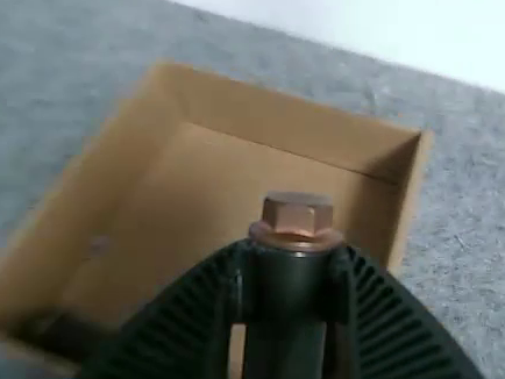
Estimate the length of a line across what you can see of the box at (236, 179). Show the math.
Real size ~ 17.9 cm
Endpoints: (4, 251), (402, 128)
Apparent size = sqrt((402 - 4)**2 + (251 - 128)**2) = 417 px
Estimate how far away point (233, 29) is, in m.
0.371
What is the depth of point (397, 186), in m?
0.291
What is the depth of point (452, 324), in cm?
24.6
